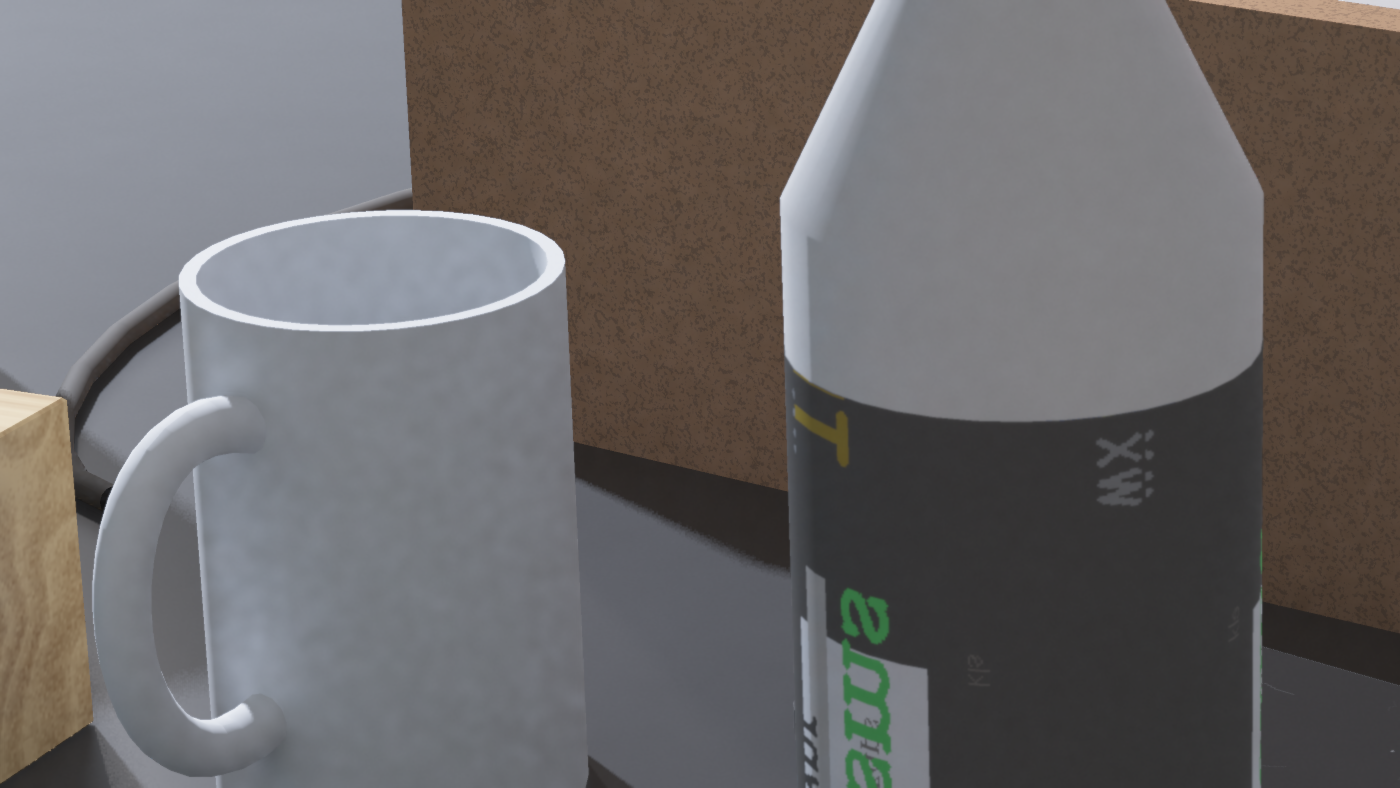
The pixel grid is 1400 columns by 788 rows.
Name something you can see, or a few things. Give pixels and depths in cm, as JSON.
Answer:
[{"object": "mug", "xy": [364, 513], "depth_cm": 82.1}]

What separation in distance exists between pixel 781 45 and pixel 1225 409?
31.5 cm

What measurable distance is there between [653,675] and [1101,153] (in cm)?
28.3

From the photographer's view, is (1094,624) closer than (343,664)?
Yes

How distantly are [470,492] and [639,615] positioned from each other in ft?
0.419

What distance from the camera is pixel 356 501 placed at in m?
0.820

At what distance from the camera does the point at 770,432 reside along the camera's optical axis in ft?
3.302

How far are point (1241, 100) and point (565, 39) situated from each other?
0.543 ft

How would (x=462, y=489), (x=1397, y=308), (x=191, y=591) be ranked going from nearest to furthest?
(x=462, y=489) → (x=1397, y=308) → (x=191, y=591)

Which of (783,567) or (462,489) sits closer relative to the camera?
(462,489)

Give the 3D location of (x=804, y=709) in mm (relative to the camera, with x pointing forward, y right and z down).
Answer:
(702, 15, 46)

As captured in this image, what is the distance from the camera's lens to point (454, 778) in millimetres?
839

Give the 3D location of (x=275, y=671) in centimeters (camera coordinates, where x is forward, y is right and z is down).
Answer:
(83.7, -7.4, 4.9)

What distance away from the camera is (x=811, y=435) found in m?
0.681

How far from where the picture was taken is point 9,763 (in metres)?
0.880

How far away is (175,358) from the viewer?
110.3 centimetres

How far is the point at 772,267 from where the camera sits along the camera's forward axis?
99.3 centimetres

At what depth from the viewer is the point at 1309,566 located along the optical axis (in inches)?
36.71
